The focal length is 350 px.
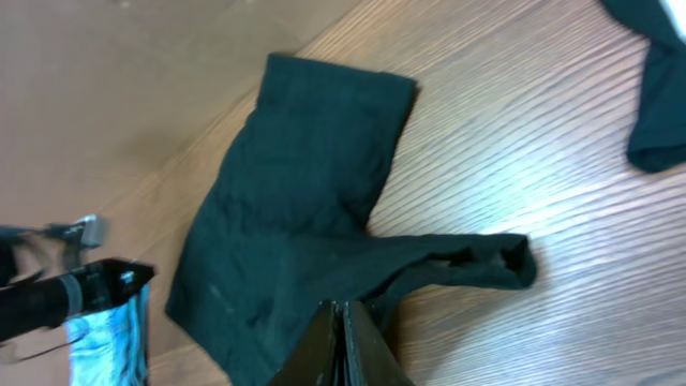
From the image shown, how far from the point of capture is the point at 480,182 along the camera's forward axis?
38.7 cm

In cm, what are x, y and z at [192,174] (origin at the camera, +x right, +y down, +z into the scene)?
(-28.6, -3.3, 67.2)

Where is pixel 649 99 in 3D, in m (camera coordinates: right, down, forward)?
(0.277, -0.083, 0.309)

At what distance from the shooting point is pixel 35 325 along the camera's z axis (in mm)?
393

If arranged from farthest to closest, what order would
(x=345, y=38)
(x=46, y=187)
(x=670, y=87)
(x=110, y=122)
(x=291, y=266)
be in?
(x=46, y=187)
(x=110, y=122)
(x=345, y=38)
(x=291, y=266)
(x=670, y=87)

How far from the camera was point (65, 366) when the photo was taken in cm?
81.9

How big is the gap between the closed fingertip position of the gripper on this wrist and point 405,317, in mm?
340

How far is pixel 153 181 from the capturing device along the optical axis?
74.3 centimetres

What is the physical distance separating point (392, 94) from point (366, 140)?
0.225 feet

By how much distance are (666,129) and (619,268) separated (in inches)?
4.99

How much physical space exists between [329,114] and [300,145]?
63 mm

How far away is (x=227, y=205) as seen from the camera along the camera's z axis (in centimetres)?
57.7

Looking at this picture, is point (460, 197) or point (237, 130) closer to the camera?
point (460, 197)

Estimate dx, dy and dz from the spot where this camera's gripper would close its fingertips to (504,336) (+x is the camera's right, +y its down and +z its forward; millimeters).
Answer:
(167, 112, 255)

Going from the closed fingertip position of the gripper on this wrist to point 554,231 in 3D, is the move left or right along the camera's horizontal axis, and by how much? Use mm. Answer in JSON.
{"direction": "right", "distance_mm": 213}

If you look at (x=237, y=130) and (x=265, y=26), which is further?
(x=237, y=130)

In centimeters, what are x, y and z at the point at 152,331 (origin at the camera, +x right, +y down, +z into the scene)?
(-35.8, 26.9, 65.9)

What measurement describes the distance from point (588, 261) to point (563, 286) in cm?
3.3

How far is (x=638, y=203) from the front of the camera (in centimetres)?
31.1

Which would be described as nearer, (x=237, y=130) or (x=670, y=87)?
(x=670, y=87)

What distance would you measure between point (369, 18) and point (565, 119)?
301mm

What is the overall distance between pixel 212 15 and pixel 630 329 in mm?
577

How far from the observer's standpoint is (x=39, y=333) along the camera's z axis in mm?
859

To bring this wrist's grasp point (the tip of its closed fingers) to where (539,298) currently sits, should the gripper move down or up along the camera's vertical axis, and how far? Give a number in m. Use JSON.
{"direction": "down", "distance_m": 0.071}

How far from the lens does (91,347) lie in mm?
683

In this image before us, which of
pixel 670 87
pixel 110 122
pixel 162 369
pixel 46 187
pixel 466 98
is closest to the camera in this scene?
pixel 670 87

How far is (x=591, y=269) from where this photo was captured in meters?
0.321
